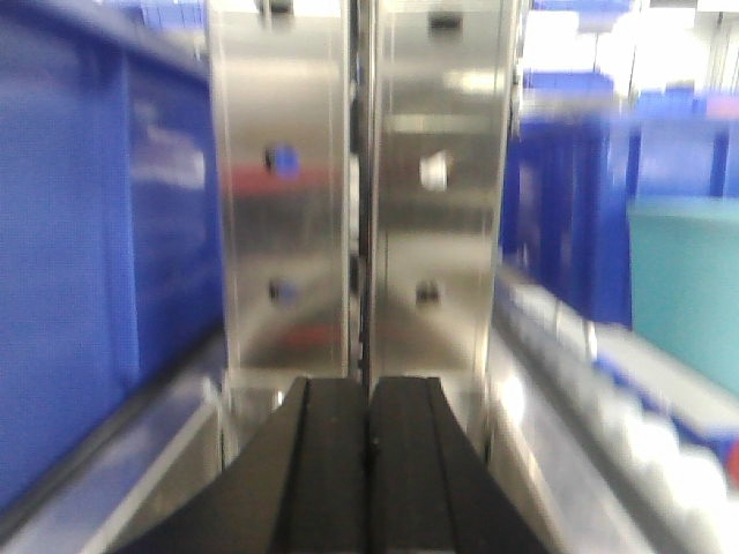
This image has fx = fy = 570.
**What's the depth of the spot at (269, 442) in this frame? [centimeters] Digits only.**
8.5

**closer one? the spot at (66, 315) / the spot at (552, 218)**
spot at (66, 315)

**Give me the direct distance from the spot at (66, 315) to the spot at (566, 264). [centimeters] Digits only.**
43.1

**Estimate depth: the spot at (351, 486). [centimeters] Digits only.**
7.6

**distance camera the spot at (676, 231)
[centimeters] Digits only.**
40.1

